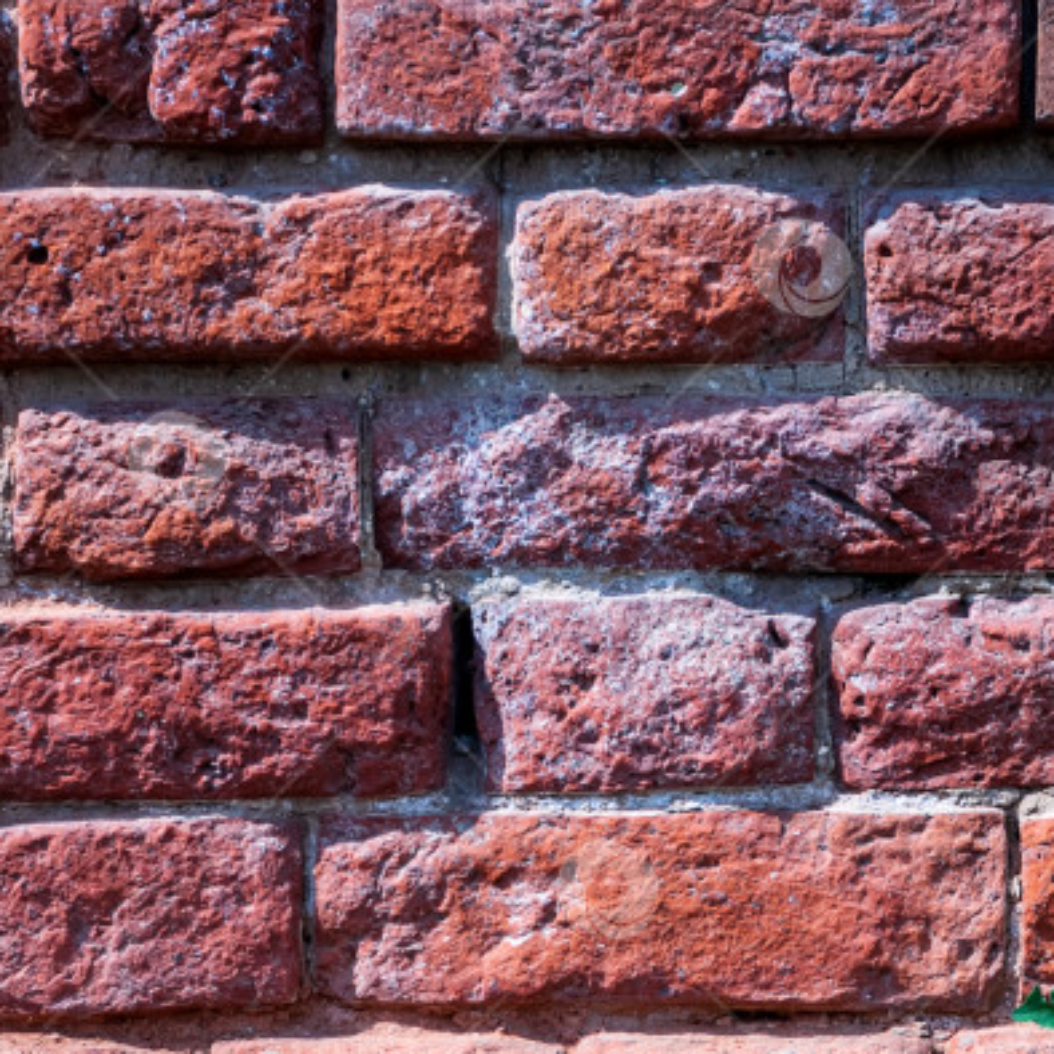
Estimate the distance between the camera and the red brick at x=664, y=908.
81 cm
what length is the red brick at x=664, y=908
25 cm
